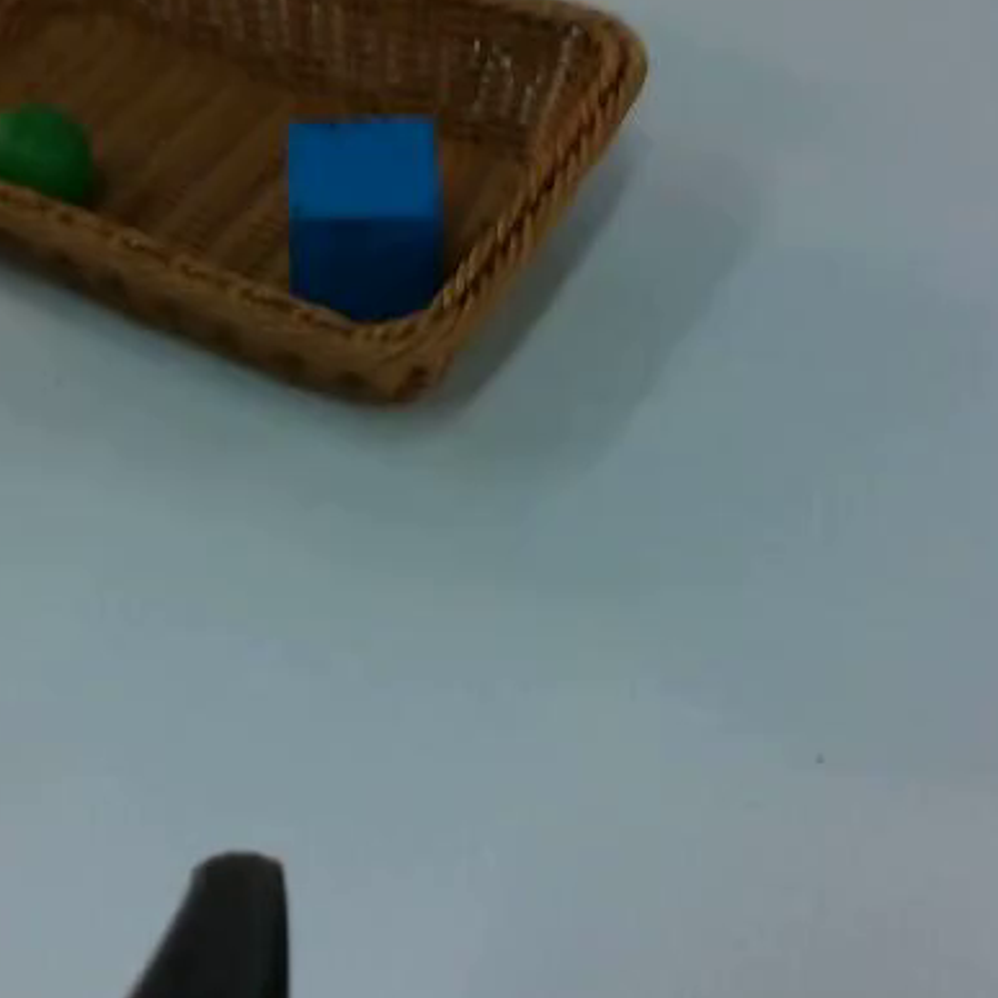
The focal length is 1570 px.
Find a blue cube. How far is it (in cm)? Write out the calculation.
Location: (364, 215)
Endpoints: (290, 221), (442, 217)
Apparent span = sqrt((442 - 290)^2 + (221 - 217)^2) = 152 px
Physical span: about 4.9 cm
Distance = focal length * physical span / apparent span = 1570 * 4.9 / 152 = 50.6 cm
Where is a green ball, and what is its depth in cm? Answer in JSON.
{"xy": [34, 148], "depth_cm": 56.3}
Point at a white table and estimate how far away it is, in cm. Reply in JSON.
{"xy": [702, 653], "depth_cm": 46.5}
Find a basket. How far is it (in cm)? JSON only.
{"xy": [372, 357], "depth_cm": 47.6}
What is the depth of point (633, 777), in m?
0.44
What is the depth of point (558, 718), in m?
0.45
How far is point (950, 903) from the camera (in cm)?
41.0
